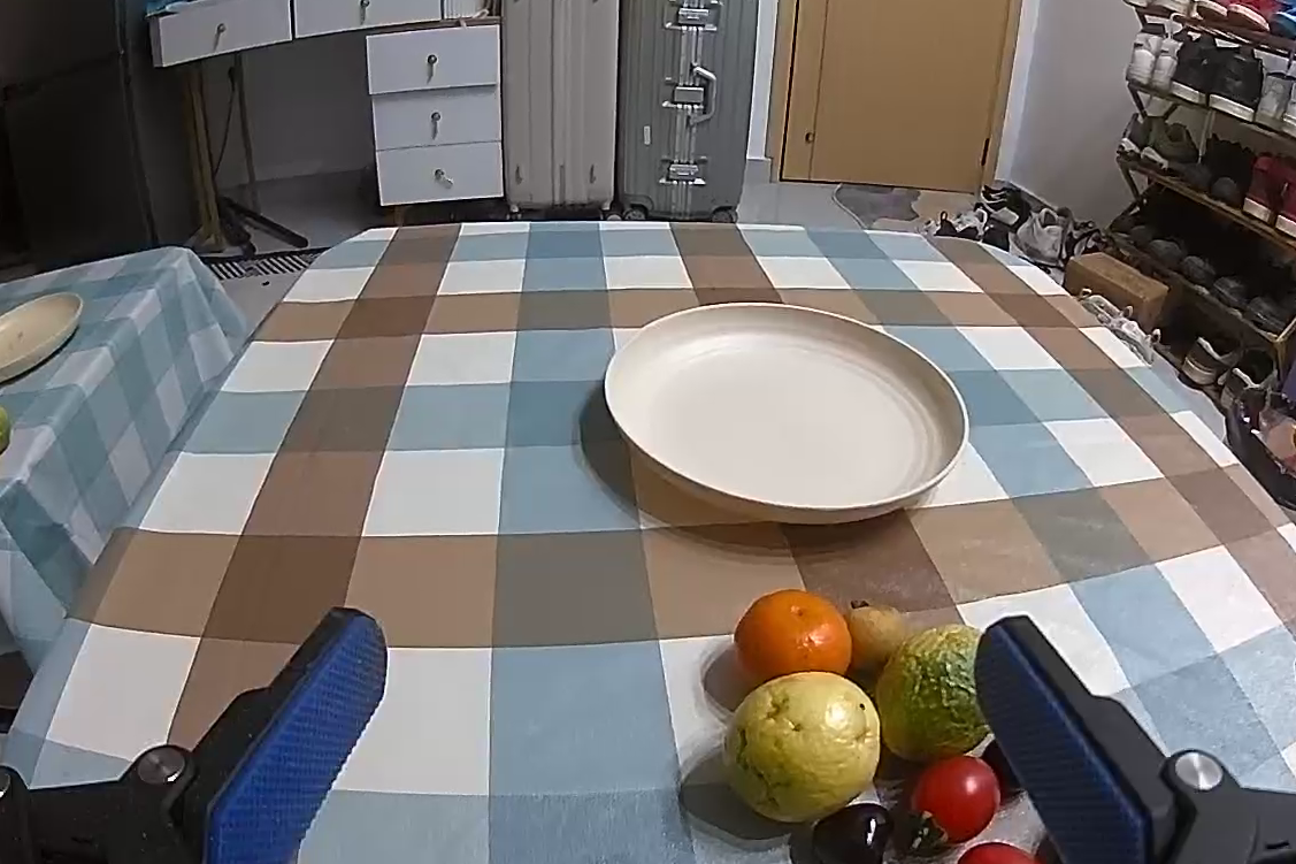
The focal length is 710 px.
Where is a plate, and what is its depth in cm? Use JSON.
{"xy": [783, 413], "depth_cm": 39.9}
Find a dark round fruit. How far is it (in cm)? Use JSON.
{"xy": [846, 839], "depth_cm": 18.3}
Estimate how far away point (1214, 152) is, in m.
1.362
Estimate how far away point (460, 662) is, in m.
0.250
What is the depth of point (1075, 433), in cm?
41.1
